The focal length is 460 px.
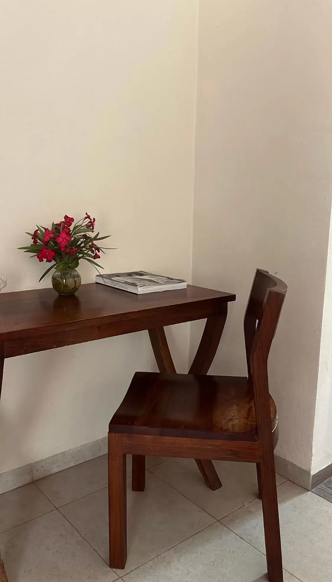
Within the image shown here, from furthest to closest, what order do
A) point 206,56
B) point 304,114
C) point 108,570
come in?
1. point 206,56
2. point 304,114
3. point 108,570

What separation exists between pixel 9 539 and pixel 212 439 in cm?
75

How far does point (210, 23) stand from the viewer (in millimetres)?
1879

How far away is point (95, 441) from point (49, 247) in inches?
34.6

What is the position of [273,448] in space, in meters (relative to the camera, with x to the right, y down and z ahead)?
(0.29, 0.43, 1.23)

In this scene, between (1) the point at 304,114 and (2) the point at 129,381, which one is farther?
(2) the point at 129,381

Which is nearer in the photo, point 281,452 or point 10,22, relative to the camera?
point 10,22

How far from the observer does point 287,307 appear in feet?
5.60

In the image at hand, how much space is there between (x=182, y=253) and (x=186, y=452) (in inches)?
40.9

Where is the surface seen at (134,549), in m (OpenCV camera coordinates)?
(-0.10, 0.79, 1.39)

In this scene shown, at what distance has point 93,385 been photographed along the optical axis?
1861 mm

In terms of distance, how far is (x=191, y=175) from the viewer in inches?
80.3

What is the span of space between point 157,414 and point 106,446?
738 mm

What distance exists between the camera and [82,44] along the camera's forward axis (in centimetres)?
161

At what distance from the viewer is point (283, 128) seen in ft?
5.43

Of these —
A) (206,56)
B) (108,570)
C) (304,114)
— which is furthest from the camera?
(206,56)

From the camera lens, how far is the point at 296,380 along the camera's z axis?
5.63 ft

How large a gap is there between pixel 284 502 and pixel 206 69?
1734mm

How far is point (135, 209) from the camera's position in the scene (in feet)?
6.09

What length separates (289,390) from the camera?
1.74 metres

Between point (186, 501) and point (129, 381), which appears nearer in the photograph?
point (186, 501)

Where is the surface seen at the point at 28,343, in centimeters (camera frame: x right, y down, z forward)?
(-36, 14, 118)

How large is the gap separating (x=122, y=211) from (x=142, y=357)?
0.64 metres
